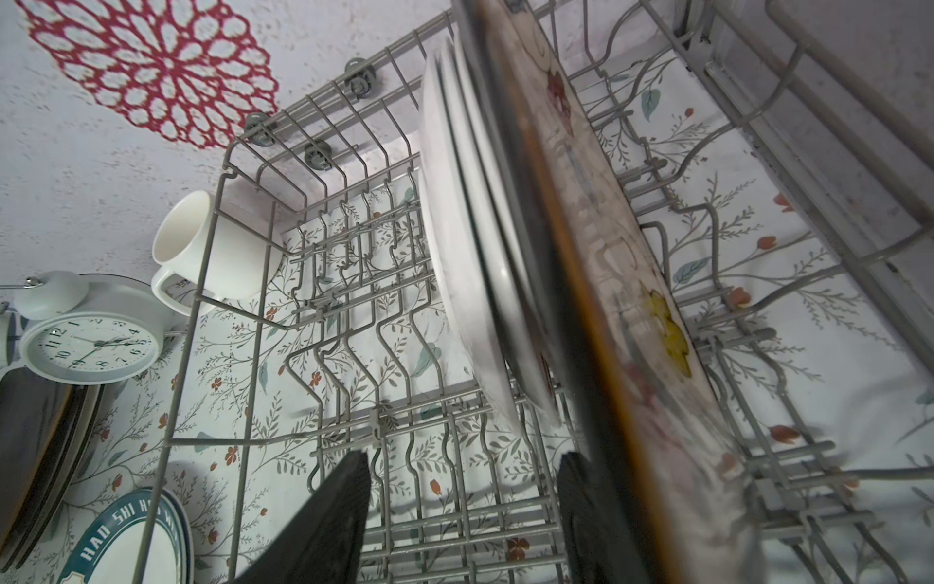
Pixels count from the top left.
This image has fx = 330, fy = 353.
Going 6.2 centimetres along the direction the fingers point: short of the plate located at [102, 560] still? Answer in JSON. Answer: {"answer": true}
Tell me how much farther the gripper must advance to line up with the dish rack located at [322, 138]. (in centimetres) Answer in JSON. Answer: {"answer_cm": 33.3}
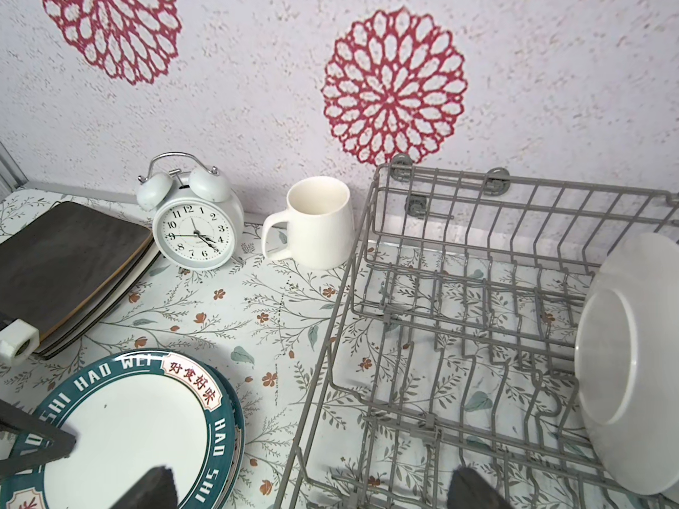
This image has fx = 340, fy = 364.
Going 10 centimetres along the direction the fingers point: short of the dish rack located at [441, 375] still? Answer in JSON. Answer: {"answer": true}
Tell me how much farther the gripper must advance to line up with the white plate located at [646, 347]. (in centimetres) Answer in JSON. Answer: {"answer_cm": 13.3}
